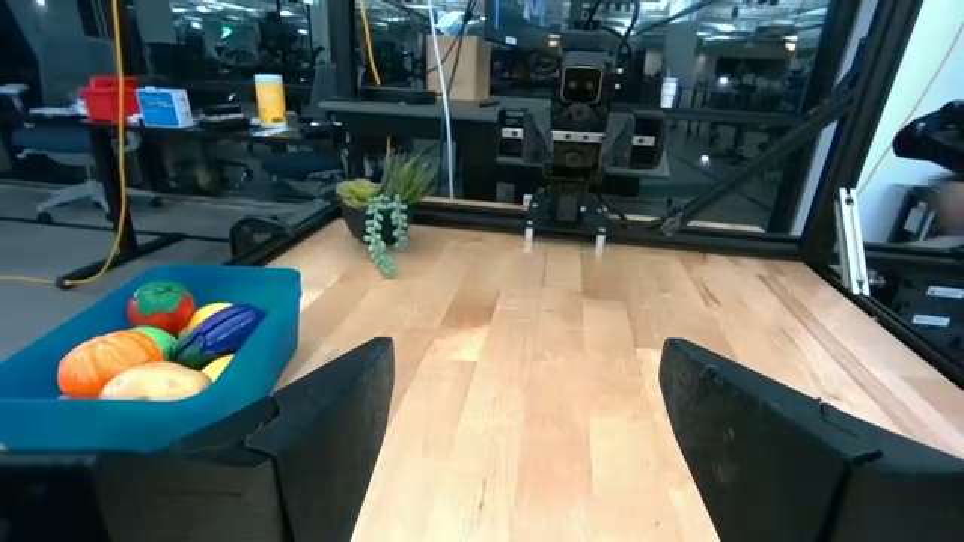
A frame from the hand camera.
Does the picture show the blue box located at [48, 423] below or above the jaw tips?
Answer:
Below
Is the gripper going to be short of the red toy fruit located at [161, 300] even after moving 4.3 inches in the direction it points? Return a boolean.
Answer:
True
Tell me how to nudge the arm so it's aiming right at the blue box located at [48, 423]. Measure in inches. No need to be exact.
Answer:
Left by 9 inches, down by 4 inches
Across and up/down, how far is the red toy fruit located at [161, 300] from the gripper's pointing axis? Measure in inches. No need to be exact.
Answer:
Left by 10 inches, down by 3 inches
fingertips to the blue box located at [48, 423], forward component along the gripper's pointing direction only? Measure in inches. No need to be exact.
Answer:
Approx. 4 inches
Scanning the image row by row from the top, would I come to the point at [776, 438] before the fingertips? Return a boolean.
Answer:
False
